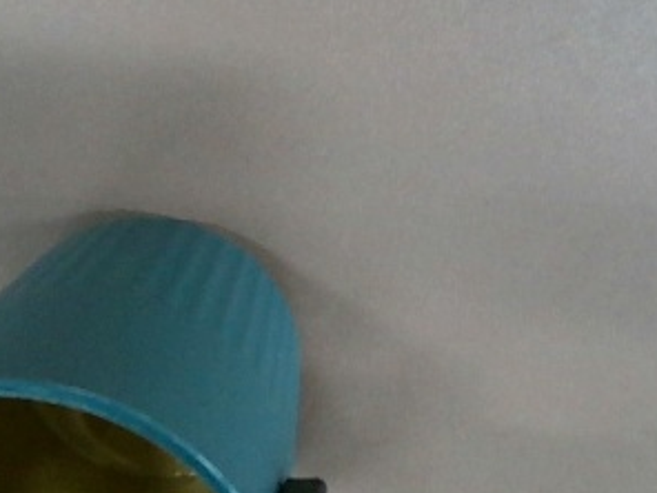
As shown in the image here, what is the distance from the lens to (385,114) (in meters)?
0.212

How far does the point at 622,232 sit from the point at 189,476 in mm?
128

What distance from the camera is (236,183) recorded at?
216 millimetres

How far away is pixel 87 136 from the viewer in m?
0.214

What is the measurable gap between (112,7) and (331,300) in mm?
91

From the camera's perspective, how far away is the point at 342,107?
212 mm

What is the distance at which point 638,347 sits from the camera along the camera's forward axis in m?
0.222

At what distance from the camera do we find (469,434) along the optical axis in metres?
0.230

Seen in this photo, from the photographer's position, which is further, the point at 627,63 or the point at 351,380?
the point at 351,380

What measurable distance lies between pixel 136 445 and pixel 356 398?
58 mm

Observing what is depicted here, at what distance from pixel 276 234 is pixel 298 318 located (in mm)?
23

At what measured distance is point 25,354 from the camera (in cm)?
13.9

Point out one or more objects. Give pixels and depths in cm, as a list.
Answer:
- cup (116, 367): 14.1 cm

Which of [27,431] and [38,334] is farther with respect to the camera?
[27,431]

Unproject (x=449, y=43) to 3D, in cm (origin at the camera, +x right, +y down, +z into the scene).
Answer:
(2.9, -5.0, 20.7)

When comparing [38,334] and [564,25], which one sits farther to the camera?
[564,25]

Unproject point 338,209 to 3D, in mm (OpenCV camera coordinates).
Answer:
(3, -9, 218)

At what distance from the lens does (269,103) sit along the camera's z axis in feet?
0.692
